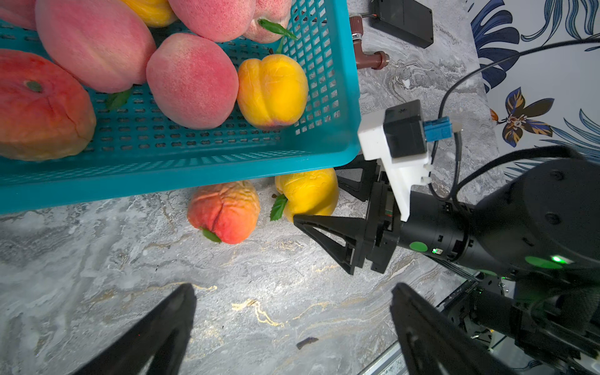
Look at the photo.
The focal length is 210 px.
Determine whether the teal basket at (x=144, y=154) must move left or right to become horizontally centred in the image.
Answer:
right
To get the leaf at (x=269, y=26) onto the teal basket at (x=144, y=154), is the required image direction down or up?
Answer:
down
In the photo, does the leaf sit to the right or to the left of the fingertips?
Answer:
left
